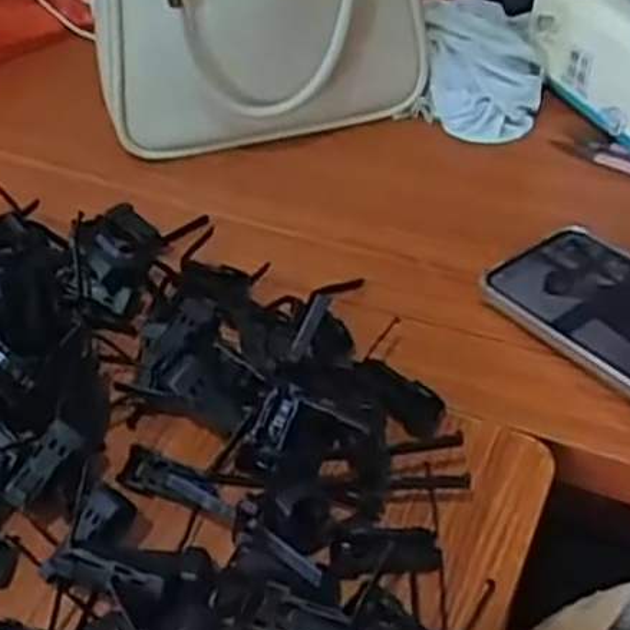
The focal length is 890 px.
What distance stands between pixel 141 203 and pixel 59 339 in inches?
6.28

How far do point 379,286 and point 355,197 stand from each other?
0.276ft

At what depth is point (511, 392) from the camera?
467mm

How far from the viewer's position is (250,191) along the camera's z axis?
604 millimetres

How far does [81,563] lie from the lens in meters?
0.361

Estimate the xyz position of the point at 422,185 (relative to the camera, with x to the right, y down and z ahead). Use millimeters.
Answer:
(72, -87, 607)

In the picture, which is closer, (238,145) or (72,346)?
(72,346)

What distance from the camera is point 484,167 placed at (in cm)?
62.5

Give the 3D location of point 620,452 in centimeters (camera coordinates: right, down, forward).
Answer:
(14.6, 6.6, 44.2)

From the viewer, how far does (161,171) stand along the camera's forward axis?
2.048 ft

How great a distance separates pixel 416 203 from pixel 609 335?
171mm

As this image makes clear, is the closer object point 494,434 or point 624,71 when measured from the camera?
point 494,434

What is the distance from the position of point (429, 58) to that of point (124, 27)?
0.218 m

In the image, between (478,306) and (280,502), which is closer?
(280,502)

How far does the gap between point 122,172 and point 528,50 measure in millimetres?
304

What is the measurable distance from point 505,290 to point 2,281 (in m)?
0.276

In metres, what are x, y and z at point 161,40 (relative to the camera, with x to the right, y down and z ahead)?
(-0.099, -0.177, 0.569)

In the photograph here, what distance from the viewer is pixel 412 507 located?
42.1 cm

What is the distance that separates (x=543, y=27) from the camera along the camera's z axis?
2.122 feet

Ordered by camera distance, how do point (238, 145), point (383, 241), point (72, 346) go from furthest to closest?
point (238, 145), point (383, 241), point (72, 346)

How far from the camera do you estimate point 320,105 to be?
630mm

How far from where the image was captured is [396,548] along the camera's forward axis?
398mm

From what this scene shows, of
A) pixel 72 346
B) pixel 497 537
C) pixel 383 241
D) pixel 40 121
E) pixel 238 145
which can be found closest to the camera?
pixel 497 537
